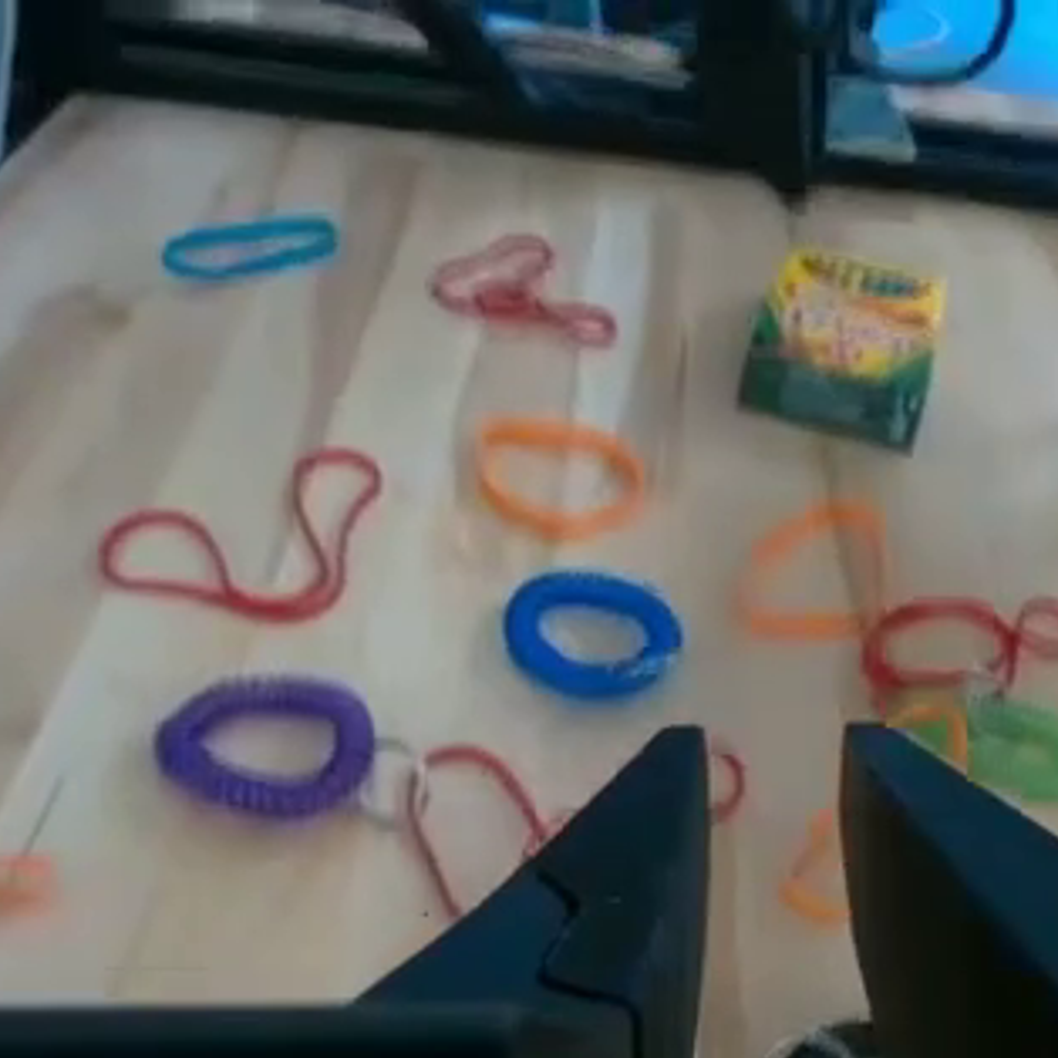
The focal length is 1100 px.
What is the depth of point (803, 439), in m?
0.433
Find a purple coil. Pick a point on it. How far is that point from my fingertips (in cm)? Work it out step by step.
Where the fingertips would meet: at (797, 790), depth ≈ 10.9 cm
Purple coil: at (274, 796), depth ≈ 27.6 cm
Ahead = object depth − fingertip depth = 27.6 − 10.9 = 16.7 cm
Right of the fingertips ≈ -11.5 cm
Down from the fingertips ≈ 3.0 cm
Straight-line distance = √(ahead² + right² + down²) = √(16.7² + (-11.5)² + 3.0²) = 20.5 cm
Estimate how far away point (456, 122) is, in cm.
57.9
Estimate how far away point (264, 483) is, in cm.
37.2
